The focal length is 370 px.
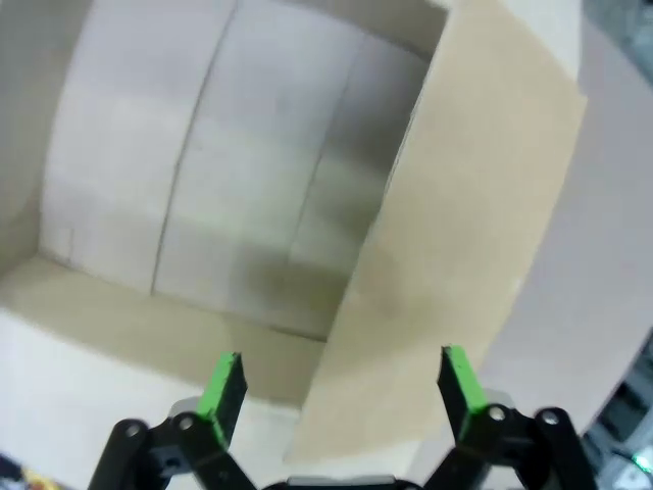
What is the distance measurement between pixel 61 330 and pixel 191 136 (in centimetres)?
16.8

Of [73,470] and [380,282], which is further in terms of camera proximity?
[73,470]

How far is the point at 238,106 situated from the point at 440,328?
205 mm

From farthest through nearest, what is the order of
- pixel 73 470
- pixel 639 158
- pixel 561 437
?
1. pixel 639 158
2. pixel 73 470
3. pixel 561 437

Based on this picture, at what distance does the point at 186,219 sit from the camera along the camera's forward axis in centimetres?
27.5

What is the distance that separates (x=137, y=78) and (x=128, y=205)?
0.334ft

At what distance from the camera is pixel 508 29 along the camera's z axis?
125 millimetres

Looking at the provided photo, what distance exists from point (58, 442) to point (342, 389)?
8.82 inches

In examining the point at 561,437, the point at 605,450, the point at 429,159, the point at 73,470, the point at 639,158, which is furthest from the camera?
the point at 605,450

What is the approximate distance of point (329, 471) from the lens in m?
0.23

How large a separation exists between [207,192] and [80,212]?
0.12 meters

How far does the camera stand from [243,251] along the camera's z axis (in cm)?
28.8

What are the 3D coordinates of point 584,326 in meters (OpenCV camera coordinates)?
(0.306, 0.086, 0.361)

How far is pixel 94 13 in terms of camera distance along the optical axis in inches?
8.28

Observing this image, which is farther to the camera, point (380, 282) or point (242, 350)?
point (242, 350)

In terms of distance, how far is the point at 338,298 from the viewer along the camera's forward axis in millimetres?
308

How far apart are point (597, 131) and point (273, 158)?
1.033 ft

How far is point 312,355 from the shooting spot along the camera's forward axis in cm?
29.1

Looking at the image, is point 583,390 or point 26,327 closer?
point 26,327

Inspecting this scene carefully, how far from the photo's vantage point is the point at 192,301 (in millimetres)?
296

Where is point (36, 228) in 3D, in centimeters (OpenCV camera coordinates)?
(-25.8, -2.3, 25.5)

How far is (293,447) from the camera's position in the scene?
0.562 feet

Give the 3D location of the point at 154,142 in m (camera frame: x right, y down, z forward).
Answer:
(-0.132, -0.085, 0.253)
